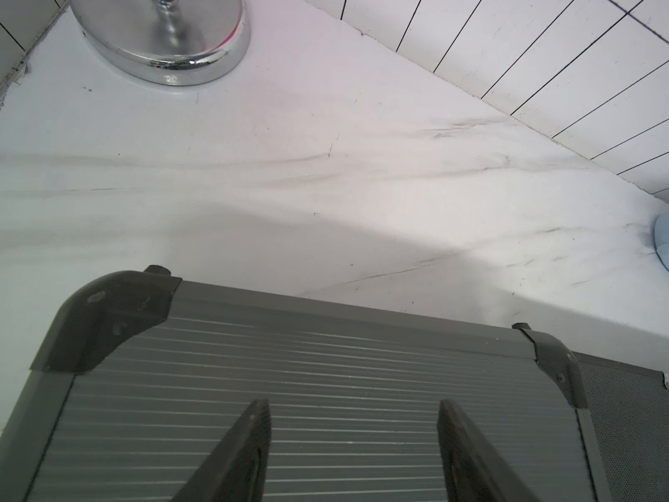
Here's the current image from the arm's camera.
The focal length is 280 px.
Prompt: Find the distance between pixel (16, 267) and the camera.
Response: 213mm.

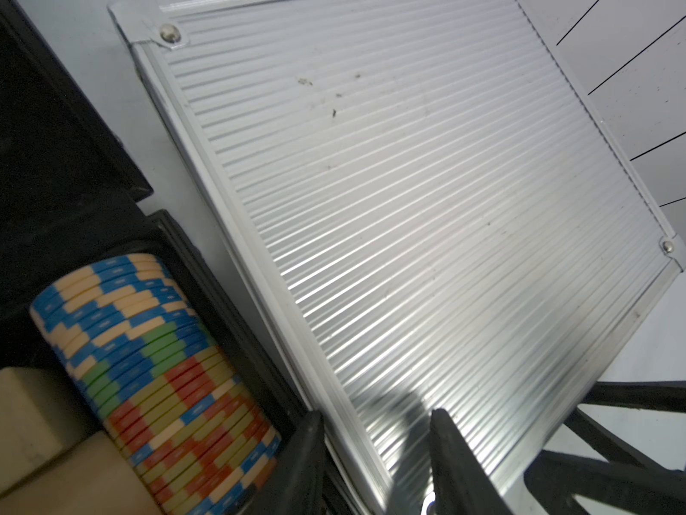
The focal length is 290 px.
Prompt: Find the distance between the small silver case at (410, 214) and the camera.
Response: 102mm.

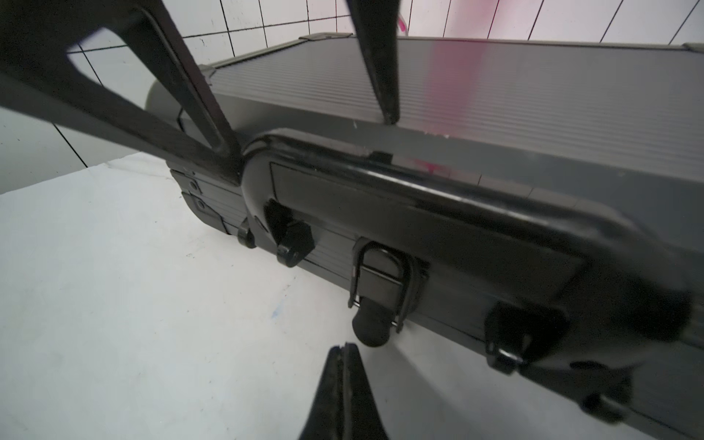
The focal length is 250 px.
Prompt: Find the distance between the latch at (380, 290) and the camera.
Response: 101mm.

